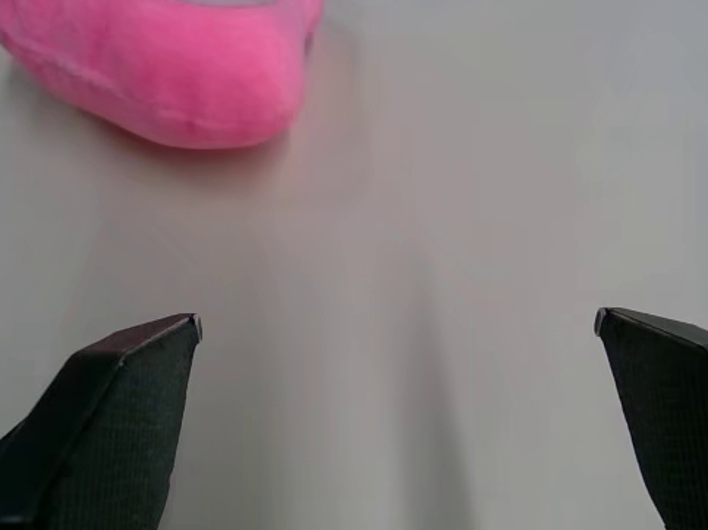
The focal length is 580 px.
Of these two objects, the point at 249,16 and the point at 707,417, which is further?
the point at 249,16

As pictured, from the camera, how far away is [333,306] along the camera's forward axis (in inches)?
6.87

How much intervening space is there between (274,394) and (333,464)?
0.03 metres

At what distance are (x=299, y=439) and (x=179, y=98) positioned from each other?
0.330 ft

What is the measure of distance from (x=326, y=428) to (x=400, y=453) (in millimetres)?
21

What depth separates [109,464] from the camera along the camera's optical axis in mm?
67

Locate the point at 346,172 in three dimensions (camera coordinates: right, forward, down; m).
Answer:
(-0.002, 0.204, -0.032)

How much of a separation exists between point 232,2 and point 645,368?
14.8 cm

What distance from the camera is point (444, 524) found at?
0.14 metres

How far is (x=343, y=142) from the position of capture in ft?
0.69

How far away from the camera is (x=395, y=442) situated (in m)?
0.15

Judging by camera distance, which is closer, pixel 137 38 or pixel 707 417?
pixel 707 417

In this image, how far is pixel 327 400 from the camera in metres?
0.16

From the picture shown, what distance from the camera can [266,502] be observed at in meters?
0.14

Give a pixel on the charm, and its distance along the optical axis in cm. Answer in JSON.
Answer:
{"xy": [153, 41], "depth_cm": 16.4}

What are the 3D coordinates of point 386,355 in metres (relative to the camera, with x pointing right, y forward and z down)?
(0.009, 0.167, 0.026)

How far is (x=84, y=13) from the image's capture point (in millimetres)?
167
